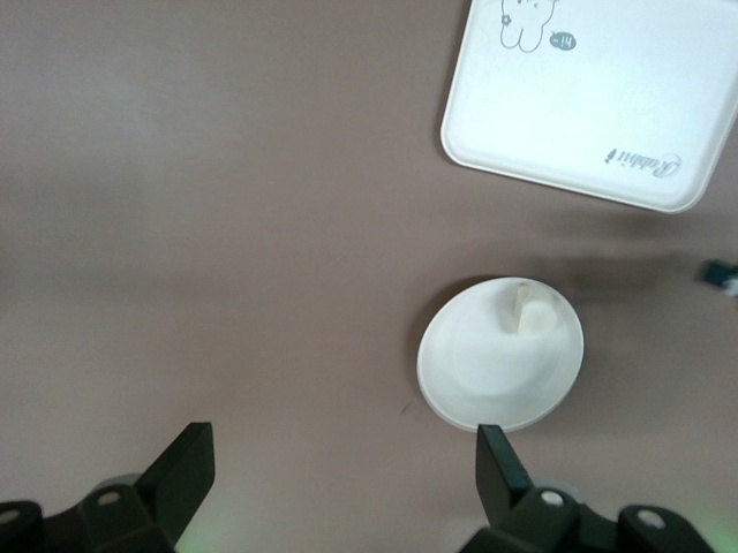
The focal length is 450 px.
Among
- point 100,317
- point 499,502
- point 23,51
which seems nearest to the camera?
point 499,502

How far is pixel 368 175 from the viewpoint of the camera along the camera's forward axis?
18.71 inches

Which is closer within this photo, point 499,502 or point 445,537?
point 499,502

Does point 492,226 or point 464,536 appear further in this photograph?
point 464,536

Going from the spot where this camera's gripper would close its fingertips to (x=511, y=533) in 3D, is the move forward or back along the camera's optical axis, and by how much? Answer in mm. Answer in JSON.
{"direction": "back", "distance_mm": 77}

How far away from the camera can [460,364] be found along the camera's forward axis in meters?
0.540

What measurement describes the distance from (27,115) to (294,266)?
0.985ft

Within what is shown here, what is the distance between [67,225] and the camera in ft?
1.545

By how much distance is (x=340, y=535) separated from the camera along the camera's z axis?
0.616 metres

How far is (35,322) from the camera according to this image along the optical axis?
1.640 feet

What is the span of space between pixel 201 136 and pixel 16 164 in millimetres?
189

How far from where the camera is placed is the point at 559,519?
0.318 ft

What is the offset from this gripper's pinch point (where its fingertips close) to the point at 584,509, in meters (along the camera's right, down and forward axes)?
(0.059, -0.009, -0.062)

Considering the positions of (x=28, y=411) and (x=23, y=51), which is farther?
(x=28, y=411)

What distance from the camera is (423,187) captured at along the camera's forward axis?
48.2 cm

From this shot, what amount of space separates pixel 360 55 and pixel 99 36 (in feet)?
0.815

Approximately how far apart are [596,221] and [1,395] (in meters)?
0.722

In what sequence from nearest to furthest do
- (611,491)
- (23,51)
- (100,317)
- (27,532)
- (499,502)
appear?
(27,532) < (499,502) < (23,51) < (100,317) < (611,491)

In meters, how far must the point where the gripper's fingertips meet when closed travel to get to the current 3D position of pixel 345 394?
0.396

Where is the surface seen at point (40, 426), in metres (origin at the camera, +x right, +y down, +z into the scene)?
(-0.404, 0.177, 0.539)

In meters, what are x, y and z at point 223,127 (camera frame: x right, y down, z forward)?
(-0.152, -0.157, 0.452)

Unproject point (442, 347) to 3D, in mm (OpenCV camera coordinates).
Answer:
(82, 78, 528)

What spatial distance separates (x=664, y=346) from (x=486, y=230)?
282mm

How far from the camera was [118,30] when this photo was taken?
42.1 cm

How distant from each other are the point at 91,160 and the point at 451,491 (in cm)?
58.9

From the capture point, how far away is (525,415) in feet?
1.824

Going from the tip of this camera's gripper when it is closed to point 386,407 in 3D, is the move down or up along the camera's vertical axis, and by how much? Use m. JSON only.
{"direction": "down", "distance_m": 0.096}
